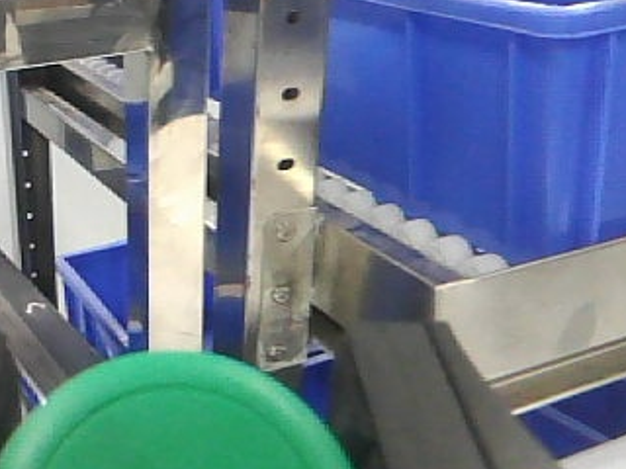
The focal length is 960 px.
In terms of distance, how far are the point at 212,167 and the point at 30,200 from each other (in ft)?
2.115

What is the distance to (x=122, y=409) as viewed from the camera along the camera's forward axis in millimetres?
93

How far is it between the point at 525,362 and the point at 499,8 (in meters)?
0.208

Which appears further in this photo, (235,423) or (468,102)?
(468,102)

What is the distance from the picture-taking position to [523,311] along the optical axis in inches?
23.11

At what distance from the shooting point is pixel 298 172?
61.5 centimetres

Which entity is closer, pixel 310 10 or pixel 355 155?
pixel 310 10

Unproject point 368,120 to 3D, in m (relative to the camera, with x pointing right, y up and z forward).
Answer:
(0.041, 0.085, 0.724)

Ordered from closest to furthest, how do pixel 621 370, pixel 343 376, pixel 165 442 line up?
1. pixel 165 442
2. pixel 343 376
3. pixel 621 370

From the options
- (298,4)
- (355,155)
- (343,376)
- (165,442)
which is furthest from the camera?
(355,155)

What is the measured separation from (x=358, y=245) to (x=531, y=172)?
10.9 cm

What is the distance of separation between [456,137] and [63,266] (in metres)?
0.929

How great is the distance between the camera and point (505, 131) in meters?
0.592

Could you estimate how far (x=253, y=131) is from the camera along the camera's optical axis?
585mm

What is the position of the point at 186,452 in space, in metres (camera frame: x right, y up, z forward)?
(-0.012, -0.020, 0.093)

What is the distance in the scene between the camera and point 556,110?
56.7 cm

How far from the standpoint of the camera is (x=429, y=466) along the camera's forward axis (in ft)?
0.311

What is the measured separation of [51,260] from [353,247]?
2.454 feet

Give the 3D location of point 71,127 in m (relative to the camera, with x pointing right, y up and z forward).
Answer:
(-0.247, 0.108, 0.971)

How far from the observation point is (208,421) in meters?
0.094

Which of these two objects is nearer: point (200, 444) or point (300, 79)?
point (200, 444)

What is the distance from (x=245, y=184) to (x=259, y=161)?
0.020 m

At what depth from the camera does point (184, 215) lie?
55.0 cm
